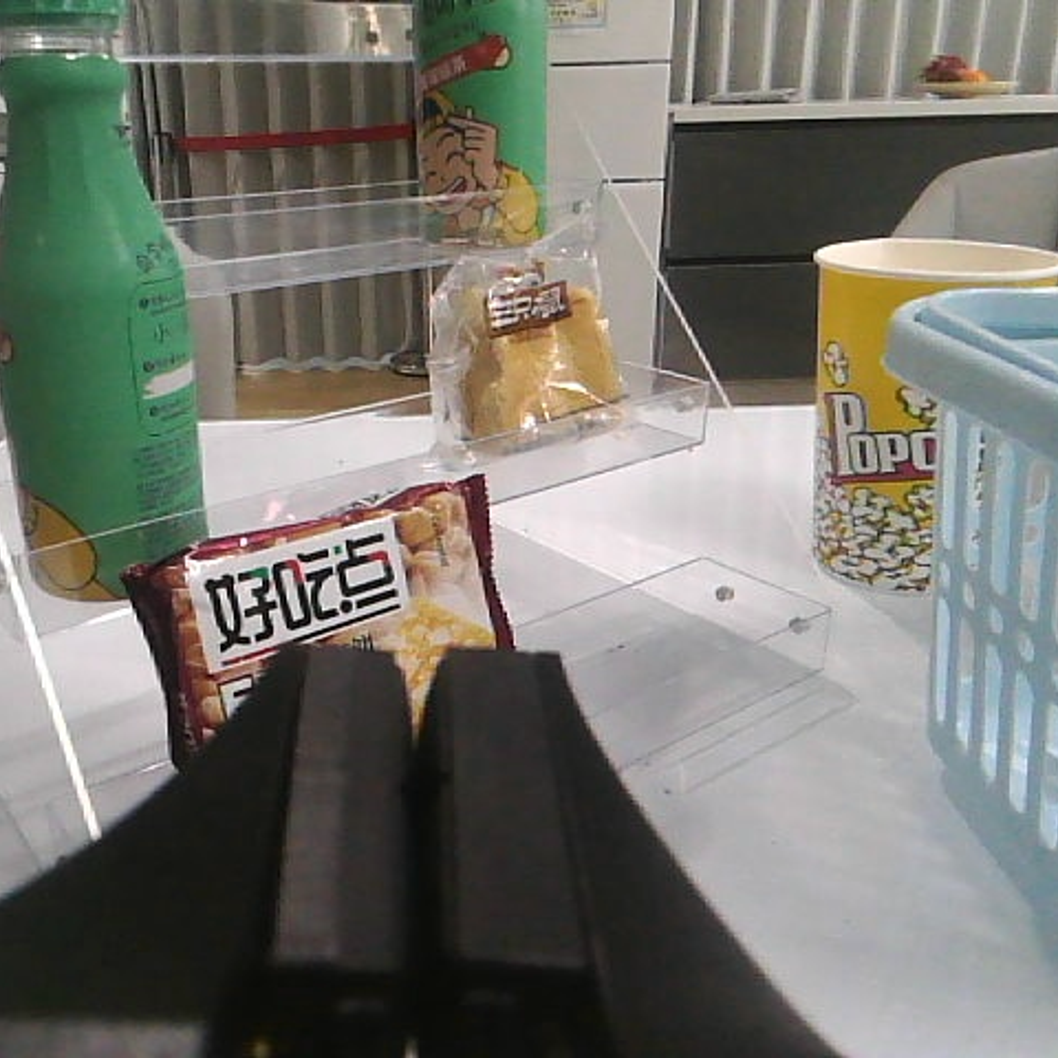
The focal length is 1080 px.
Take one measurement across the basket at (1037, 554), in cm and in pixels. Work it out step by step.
Actual size: about 21.3 cm
Edges: (1005, 289), (1005, 869)
Size in pixels = 869 - 289 = 580 px
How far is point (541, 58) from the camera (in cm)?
51.5
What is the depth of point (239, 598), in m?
0.352
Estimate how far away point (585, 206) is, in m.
0.565
